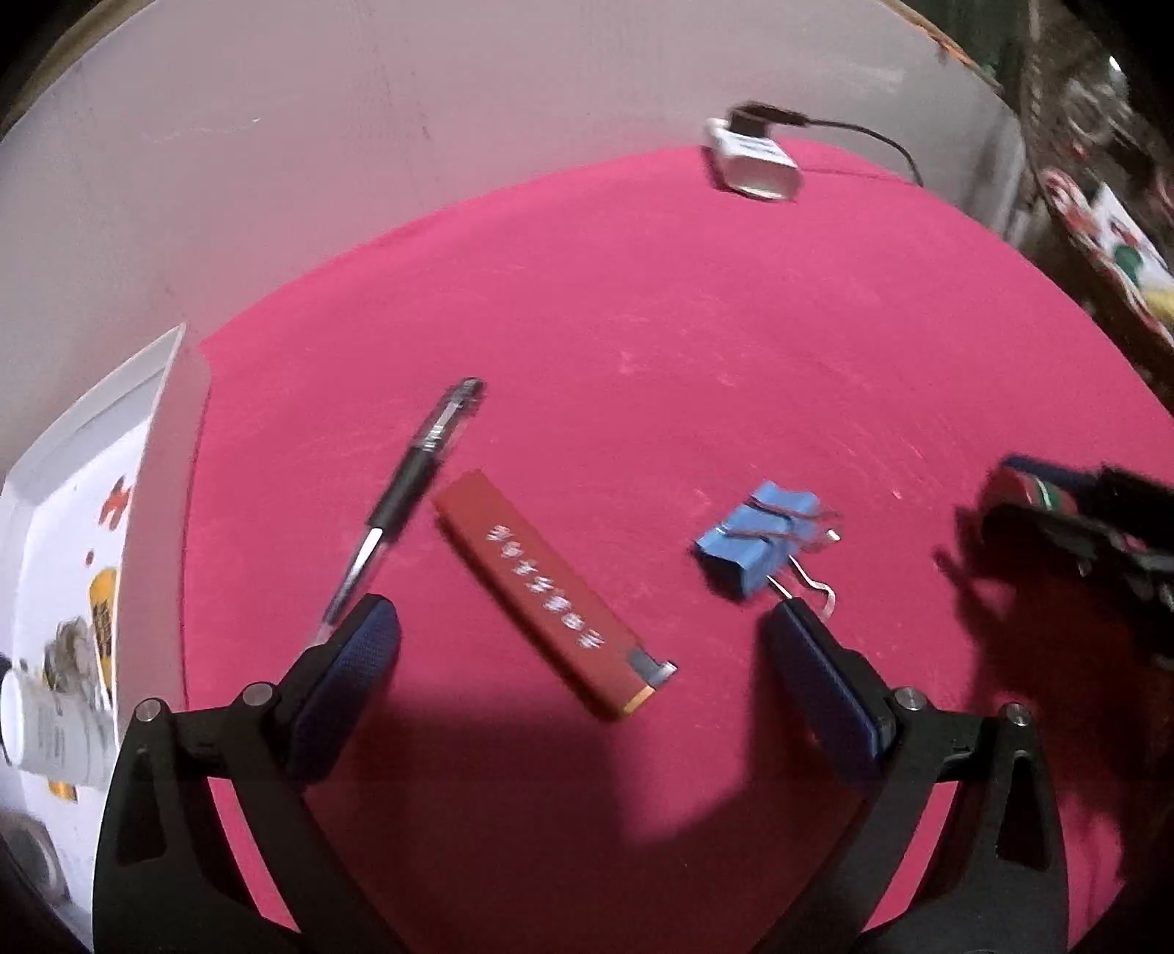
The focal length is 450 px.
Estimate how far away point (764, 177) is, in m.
0.237
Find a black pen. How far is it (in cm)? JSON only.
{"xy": [410, 492], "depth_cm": 13.0}
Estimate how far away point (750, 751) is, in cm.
9.2
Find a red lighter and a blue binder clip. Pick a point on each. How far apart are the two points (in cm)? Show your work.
Red lighter: pixel (549, 595), depth ≈ 10.4 cm
Blue binder clip: pixel (759, 540), depth ≈ 11.0 cm
Difference across the image ≈ 5.5 cm
Depth difference = 11.0 - 10.4 = 0.6 cm
Distance = sqrt(difference across the image^2 + depth difference^2) = sqrt(5.5^2 + 0.6^2) = 5.5 cm
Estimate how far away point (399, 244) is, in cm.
23.3
